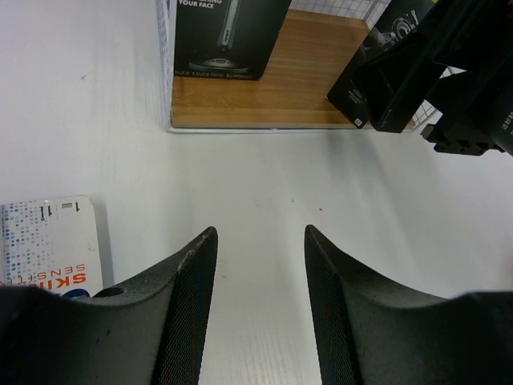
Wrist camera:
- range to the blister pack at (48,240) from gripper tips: 6.0 inches.
